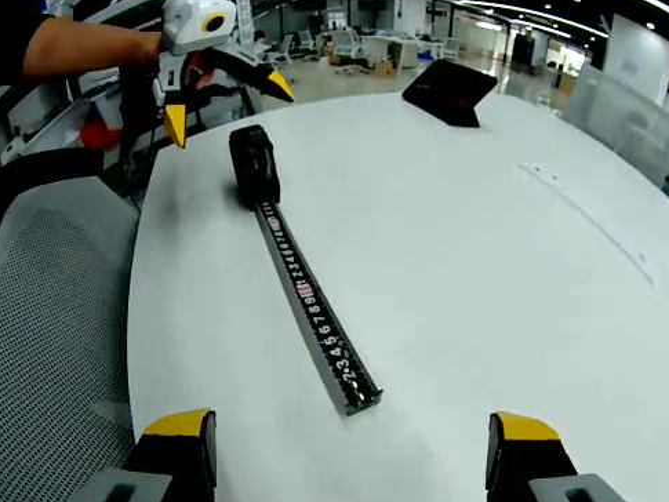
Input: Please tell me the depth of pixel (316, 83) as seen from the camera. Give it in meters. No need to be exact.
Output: Close to 3.44m.
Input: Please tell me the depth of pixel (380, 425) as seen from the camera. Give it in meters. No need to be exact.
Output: Close to 0.16m.
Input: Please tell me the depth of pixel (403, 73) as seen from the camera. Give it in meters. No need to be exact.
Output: Close to 3.72m.
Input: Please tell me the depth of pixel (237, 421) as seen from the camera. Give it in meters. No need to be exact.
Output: Close to 0.16m.
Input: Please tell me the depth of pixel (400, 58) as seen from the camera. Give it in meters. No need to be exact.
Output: Close to 3.47m.
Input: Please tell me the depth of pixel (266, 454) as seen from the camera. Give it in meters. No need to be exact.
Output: Close to 0.15m.
